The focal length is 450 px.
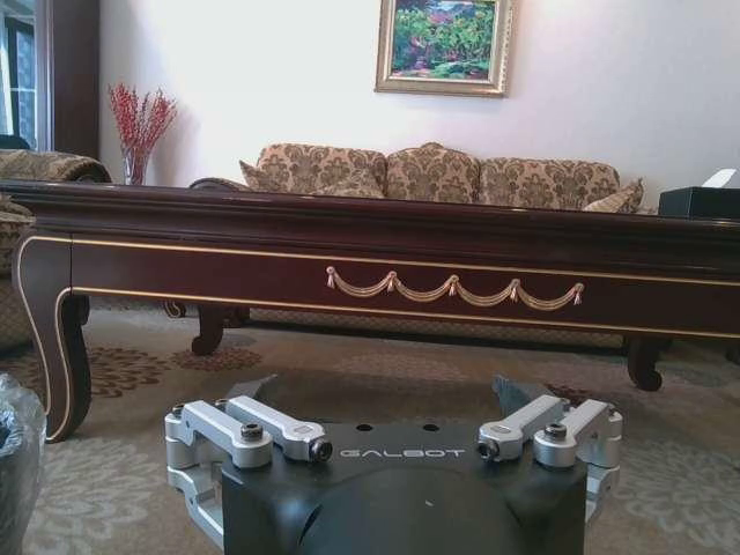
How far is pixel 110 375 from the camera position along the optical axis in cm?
130.9

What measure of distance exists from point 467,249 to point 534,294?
145 mm

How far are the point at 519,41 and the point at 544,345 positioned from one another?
190.0 centimetres

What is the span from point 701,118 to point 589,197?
0.988 m

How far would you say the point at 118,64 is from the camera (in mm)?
2923

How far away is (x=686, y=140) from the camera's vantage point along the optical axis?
2709 millimetres

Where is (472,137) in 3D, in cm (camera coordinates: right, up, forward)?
(67.1, 89.4, 281.0)

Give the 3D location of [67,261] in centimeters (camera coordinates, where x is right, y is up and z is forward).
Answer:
(-56.7, 3.6, 85.9)

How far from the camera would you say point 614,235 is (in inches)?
30.09

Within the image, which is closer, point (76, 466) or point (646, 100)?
point (76, 466)

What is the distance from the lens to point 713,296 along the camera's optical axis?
2.558ft

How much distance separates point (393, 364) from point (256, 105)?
206.7 cm

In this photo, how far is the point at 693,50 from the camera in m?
2.665

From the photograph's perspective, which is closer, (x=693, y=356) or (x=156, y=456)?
(x=156, y=456)

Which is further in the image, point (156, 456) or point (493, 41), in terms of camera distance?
point (493, 41)

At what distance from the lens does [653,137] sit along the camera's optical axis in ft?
8.933

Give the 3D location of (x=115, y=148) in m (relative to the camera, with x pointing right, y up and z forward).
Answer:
(-1.650, 0.875, 2.977)

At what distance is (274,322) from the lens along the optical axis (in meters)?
2.061

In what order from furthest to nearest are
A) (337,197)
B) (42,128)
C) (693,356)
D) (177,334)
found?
(42,128) → (693,356) → (177,334) → (337,197)

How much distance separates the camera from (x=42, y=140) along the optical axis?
2564 mm

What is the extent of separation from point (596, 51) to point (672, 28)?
0.447 m

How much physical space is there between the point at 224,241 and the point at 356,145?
2193mm

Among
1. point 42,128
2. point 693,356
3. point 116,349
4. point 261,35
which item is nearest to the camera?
point 116,349
